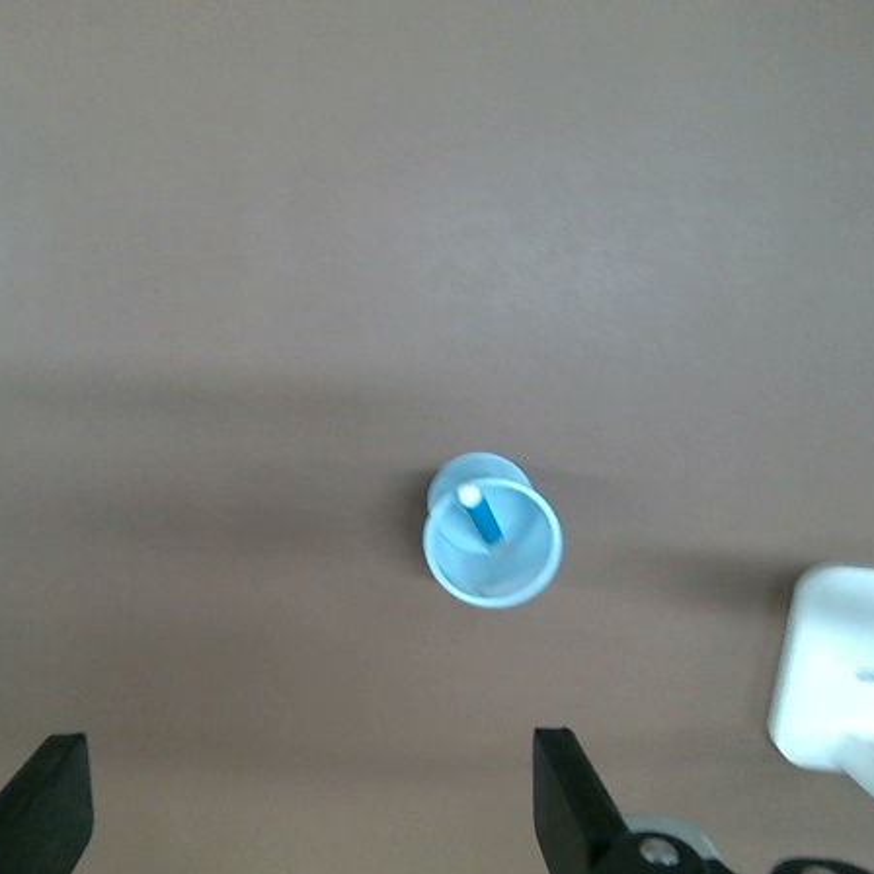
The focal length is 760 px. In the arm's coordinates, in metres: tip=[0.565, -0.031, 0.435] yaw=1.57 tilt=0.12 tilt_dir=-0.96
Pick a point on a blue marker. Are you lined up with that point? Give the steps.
Blue marker: pixel (471, 498)
Going straight down, the gripper lands at: (397, 444)
Error right in the image: about 0.052 m
Error up in the image: about -0.018 m
Image right, in the arm's axes = (cos(yaw), sin(yaw)) = (cos(1.57), sin(1.57)) = (0.001, 1.000)
Image up, in the arm's axes = (-sin(yaw), cos(yaw)) = (-1.000, 0.001)
Move = error right * image right + error up * image up = 0.052 * (0.001, 1.000) + (-0.018) * (-1.000, 0.001) = (0.018, 0.052) m
Target = tip + move = (0.565, -0.031) + (0.018, 0.052) = (0.583, 0.021) m
Distance to move = sqrt(0.018^2 + 0.052^2) = 0.055 m
Lined up (within 0.02 m)? 0.055 >= 0.02, so no
